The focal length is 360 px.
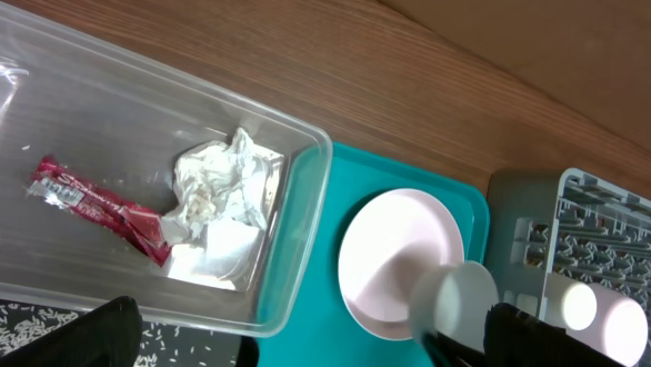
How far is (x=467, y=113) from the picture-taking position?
1.736 feet

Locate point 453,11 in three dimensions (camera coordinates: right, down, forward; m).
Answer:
(0.161, -0.216, 0.459)

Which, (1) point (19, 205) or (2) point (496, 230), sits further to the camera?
(2) point (496, 230)

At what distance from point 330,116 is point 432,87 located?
164 millimetres

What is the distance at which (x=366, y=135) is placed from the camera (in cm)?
46.2

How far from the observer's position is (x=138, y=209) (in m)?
0.33

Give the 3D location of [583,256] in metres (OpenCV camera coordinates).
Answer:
(0.416, 0.117, 0.586)

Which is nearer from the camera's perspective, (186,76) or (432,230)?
(186,76)

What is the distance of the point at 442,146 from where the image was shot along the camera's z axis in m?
0.51

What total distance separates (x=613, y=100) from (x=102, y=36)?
0.70 metres

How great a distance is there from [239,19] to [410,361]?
47.3 cm

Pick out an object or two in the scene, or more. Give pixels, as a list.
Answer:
- tub (292, 244)

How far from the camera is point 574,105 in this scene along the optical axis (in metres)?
0.61

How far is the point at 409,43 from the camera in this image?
0.49m

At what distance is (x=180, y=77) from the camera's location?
1.006 ft

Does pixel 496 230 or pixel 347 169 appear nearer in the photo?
pixel 347 169

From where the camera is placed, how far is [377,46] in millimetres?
473

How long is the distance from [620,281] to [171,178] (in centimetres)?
72.9
